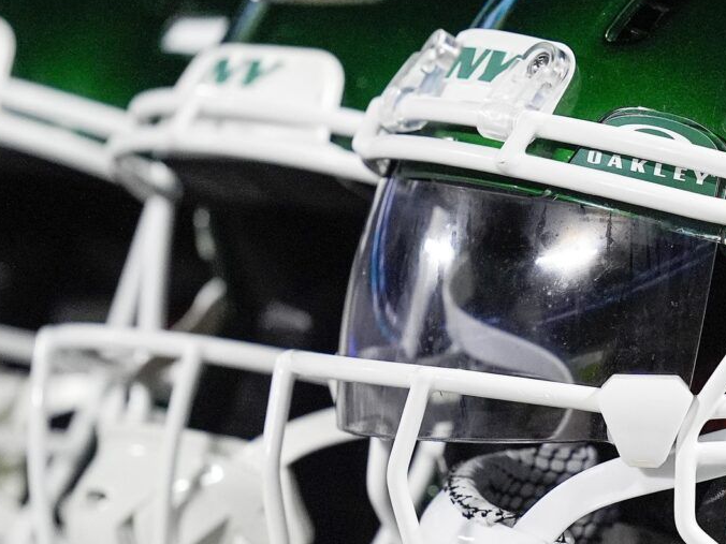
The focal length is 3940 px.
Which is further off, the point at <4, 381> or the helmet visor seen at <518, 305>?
The point at <4, 381>.

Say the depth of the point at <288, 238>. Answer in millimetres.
1529mm.

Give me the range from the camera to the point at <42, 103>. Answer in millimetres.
1574mm.

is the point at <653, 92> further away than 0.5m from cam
Yep.

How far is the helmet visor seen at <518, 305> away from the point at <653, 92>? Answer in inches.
3in.

